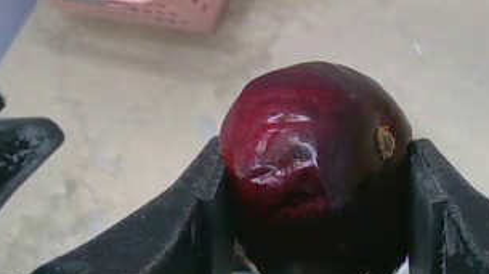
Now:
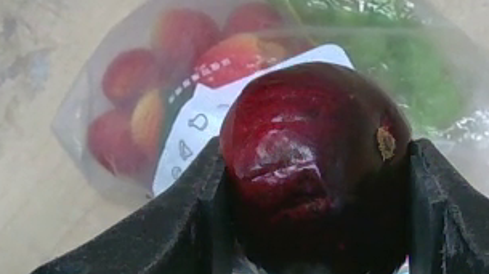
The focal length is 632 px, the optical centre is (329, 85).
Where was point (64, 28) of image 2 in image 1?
[122, 189]
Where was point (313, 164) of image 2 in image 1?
moved
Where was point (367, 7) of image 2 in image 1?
hidden
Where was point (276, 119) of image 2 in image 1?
moved
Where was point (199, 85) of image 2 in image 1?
hidden
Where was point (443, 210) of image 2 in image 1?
on the gripper
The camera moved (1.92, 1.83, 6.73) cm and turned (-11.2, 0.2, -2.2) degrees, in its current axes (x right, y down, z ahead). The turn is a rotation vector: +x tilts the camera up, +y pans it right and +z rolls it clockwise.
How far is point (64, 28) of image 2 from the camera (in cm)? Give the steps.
In image 1: (122, 189)
Lens distortion: small
With the camera's turn undone = (122, 189) rotated by (11.2, -0.2, 2.2) degrees = (121, 57)
Shift in x = 121 - 64 = 57 px
Pixels from centre = 121 - 329 = -208 px
Depth = (focal length × move right - pixels from centre × move ahead) / shift = (632 × 1.92 - (-208) × 6.73) / 57 = (1213.44 - (-1399.84)) / 57 = 2613.28 / 57 = 45.8 cm
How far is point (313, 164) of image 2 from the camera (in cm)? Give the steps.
In image 1: it moved, so can't triangulate
Depth ≈ 11.6 cm
